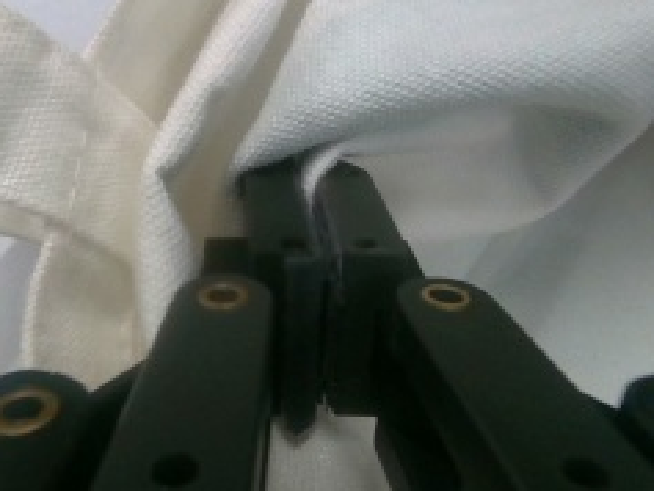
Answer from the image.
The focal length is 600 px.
Question: What's the camera depth reading for point column 564, row 398?
Answer: approximately 64 millimetres

Question: Tell me how far it is between point column 556, row 53 and the bag at column 531, row 59.
Answer: approximately 4 millimetres

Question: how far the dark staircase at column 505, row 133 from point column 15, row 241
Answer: no dark staircase visible

